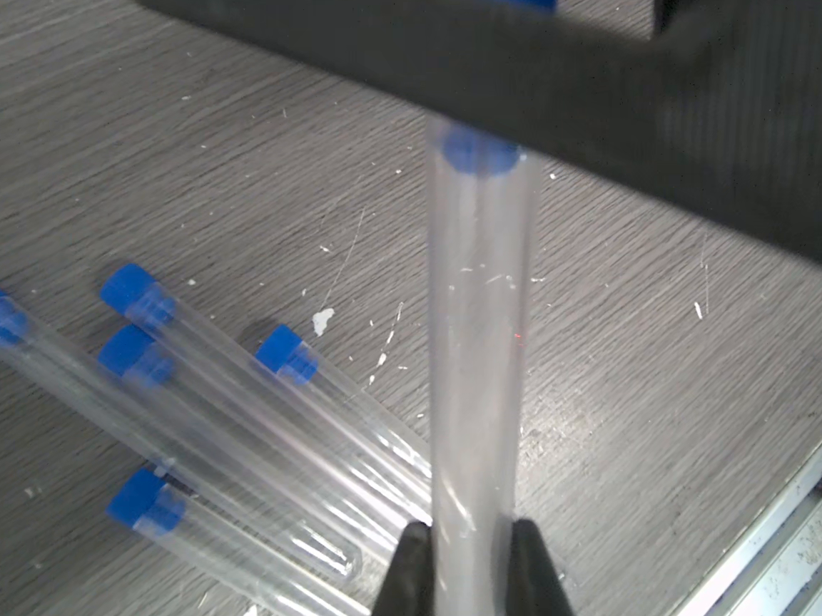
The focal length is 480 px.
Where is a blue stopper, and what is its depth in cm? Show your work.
Pixel: (142, 502)
Endpoints: (121, 487), (176, 524)
Size in pixels = √((176 - 121)² + (524 - 487)²) = 66 px
Real size ≈ 2.2 cm
Distance = focal length · real size / size in pixels = 480 · 2.2 / 66 = 16.0 cm
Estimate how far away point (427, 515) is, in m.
0.19
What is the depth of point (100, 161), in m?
0.18
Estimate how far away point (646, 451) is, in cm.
22.9
